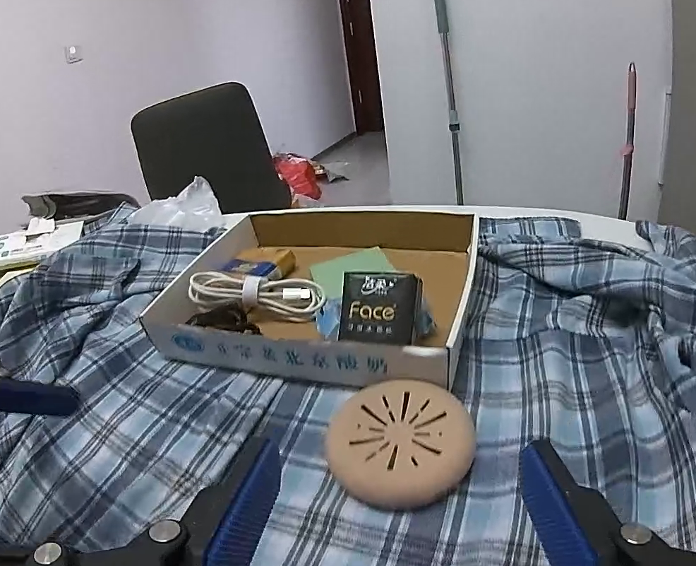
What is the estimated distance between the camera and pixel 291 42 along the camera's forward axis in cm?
300.8

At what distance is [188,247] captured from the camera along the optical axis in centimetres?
45.5

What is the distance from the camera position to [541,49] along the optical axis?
109.5cm

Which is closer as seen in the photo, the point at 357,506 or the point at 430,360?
the point at 357,506

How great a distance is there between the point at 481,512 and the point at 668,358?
0.141 m

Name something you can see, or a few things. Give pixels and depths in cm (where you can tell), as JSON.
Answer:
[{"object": "white cable", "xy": [257, 293]}, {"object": "round beige puff", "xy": [402, 444], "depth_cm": 21.3}, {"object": "blue plaid shirt", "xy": [574, 341], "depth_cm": 27.3}, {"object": "open cardboard box", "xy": [313, 359], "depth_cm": 27.0}, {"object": "black chair", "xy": [207, 147], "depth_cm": 110.5}]

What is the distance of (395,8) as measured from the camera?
3.944 ft

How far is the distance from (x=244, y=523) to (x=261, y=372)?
218 mm

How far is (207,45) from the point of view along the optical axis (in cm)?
222.6

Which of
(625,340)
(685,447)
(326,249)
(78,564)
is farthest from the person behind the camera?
(326,249)

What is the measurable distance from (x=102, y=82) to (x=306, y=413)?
6.717ft

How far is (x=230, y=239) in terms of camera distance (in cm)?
42.7

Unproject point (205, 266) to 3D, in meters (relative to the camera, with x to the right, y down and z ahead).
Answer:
(-0.134, -0.018, 0.391)

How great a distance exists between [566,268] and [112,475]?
373 mm

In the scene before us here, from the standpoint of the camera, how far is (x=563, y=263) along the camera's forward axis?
327 mm

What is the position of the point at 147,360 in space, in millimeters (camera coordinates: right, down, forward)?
(-173, 62, 341)

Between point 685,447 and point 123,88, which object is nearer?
point 685,447

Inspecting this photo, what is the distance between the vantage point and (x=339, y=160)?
352.3 cm
